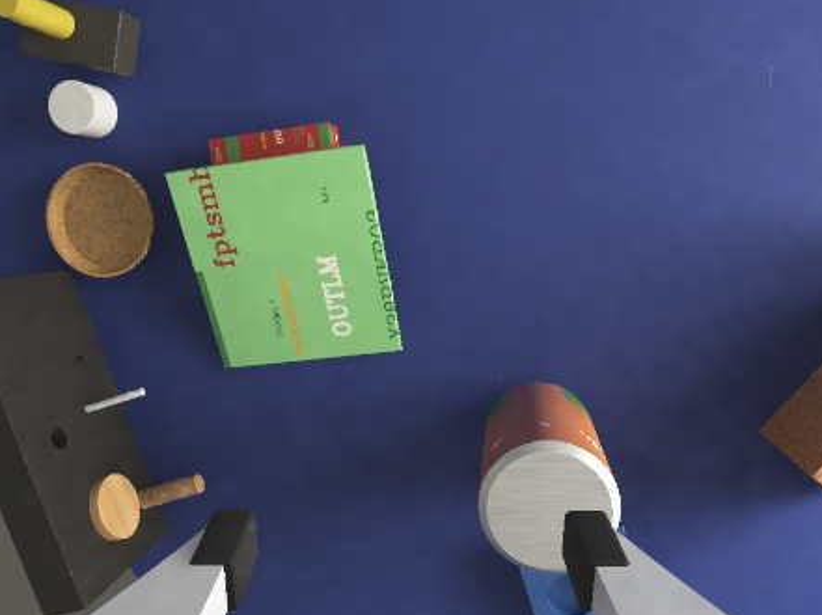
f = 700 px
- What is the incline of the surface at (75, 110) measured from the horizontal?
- 0°
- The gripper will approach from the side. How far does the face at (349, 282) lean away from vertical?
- 73°
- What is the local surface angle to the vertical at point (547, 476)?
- 90°
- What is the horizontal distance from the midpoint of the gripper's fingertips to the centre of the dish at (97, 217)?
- 25 cm
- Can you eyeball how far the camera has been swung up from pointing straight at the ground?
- 11°
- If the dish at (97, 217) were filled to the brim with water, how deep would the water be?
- 1 cm
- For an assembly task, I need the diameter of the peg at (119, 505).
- 4 cm
